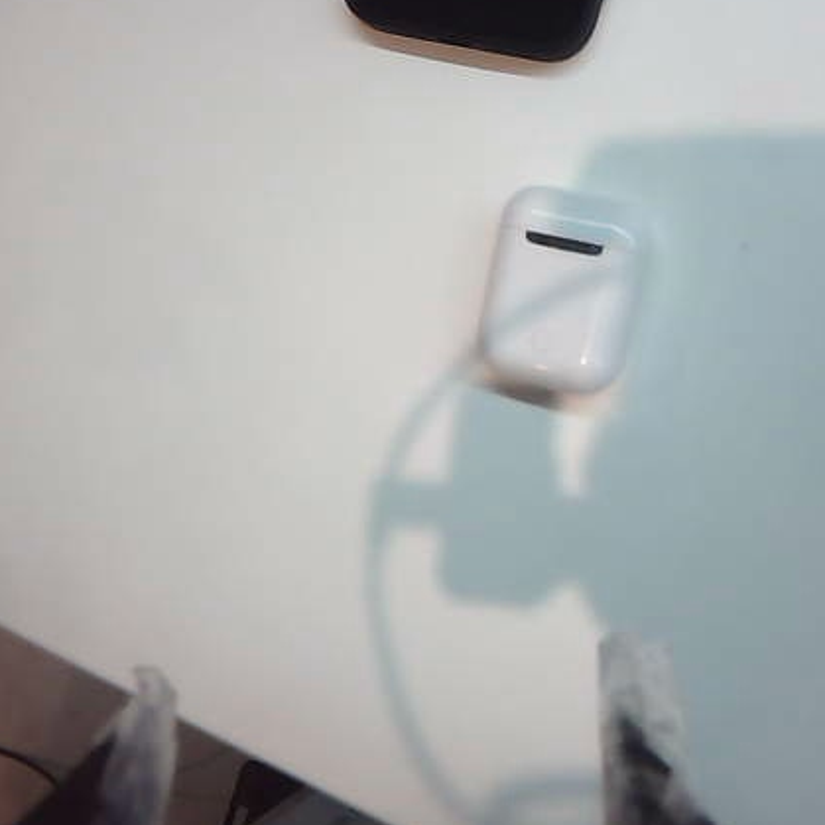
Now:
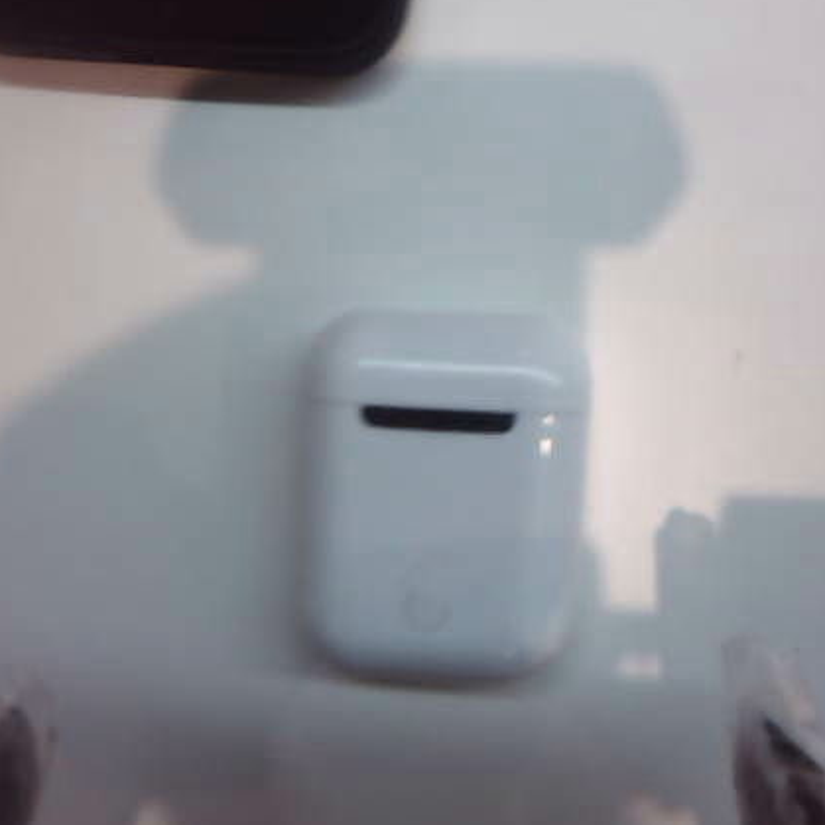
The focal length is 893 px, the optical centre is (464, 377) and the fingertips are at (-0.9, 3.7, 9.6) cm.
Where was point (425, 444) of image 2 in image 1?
[555, 256]
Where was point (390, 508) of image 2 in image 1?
[531, 286]
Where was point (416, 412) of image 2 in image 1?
[553, 238]
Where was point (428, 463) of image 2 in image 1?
[554, 265]
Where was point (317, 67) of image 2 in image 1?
[543, 56]
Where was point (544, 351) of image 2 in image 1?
[627, 220]
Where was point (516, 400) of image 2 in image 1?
[606, 241]
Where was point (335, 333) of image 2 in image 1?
[522, 195]
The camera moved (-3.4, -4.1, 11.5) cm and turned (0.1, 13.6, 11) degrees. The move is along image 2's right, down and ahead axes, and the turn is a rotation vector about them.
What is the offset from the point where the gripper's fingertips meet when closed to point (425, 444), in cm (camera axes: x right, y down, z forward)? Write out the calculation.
In image 1: (555, 256)
Lens distortion: small
With the camera's turn undone = (555, 256) rotated by (-0.1, -13.6, -11) degrees = (318, 262)
Parallax in y = 262 - 444 = -182 px
Pixels from centre = 262 - 377 = -115 px
Depth = (focal length · move down - pixels from centre · move ahead) / parallax = (893 · (-4.1) - (-115) · 11.5) / (-182) = (-3661.3 - (-1322.5)) / (-182) = -2338.8 / (-182) = 12.9 cm
Right of the camera = (x - centre x) · depth / focal length = (425 - 464) · 12.9 / 893 = -0.6 cm
Down from the camera = (y - centre y) · depth / focal length = (444 - 377) · 12.9 / 893 = 1.0 cm
From the fingertips = (right, down, depth) - fingertips = (-0.6, 1.0, 12.9) - (-0.9, 3.7, 9.6) = (0.3, -2.7, 3.3) cm
Between the fingers? no
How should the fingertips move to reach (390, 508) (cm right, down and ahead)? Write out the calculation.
In image 1: (531, 286)
Lens distortion: small
With the camera's turn undone = (531, 286) rotated by (-0.1, -13.6, -11) degrees = (300, 296)
Parallax in y = 296 - 508 = -212 px
Pixels from centre = 296 - 377 = -81 px
Depth = (focal length · move down - pixels from centre · move ahead) / parallax = (893 · (-4.1) - (-81) · 11.5) / (-212) = (-3661.3 - (-931.5)) / (-212) = -2729.8 / (-212) = 12.9 cm
Right of the camera = (x - centre x) · depth / focal length = (390 - 464) · 12.9 / 893 = -1.1 cm
Down from the camera = (y - centre y) · depth / focal length = (508 - 377) · 12.9 / 893 = 1.9 cm
From the fingertips = (right, down, depth) - fingertips = (-1.1, 1.9, 12.9) - (-0.9, 3.7, 9.6) = (-0.2, -1.8, 3.3) cm
Between the fingers? no
